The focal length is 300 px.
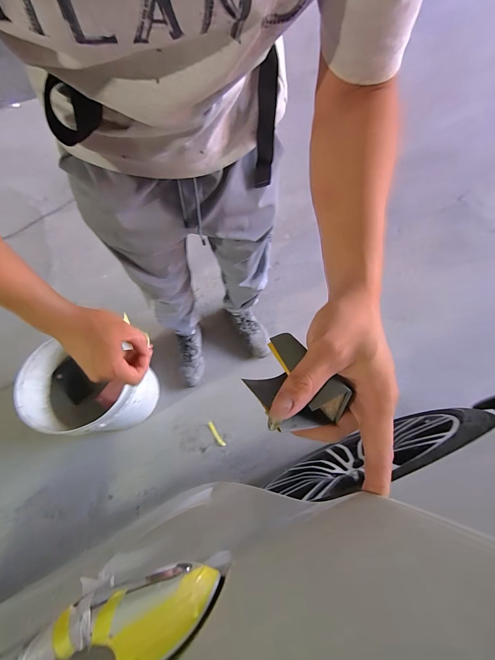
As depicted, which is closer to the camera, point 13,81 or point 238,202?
point 238,202

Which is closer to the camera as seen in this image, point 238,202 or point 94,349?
point 94,349

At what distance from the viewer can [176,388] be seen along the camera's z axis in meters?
1.13

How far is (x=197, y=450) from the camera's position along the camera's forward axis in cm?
105.5

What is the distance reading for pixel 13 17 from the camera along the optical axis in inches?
7.99

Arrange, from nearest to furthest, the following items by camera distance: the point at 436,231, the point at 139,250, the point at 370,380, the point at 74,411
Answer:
the point at 370,380, the point at 139,250, the point at 74,411, the point at 436,231

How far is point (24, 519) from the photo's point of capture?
1021 mm

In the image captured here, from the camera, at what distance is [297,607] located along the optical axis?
17.78 inches

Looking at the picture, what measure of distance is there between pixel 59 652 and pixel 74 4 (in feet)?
1.29

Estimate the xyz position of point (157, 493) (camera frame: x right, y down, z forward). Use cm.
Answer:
(-30.5, 55.6, 101.3)

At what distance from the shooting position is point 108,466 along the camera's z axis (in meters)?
1.07

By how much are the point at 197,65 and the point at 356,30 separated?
0.434 ft

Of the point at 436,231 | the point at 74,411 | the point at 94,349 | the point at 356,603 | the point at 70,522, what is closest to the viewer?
the point at 94,349

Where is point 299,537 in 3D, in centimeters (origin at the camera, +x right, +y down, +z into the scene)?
(8.6, 34.3, 49.2)

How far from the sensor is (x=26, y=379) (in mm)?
822

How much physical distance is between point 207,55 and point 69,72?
13.7 cm

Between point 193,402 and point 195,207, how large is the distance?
784mm

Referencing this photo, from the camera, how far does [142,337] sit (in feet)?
1.35

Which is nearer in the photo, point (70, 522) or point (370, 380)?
point (370, 380)

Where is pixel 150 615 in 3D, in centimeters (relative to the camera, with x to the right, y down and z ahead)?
(-5.9, 17.4, 18.2)

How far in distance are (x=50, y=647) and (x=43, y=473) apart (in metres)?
1.15

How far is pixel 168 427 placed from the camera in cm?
110.3

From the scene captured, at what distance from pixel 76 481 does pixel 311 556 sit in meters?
0.94
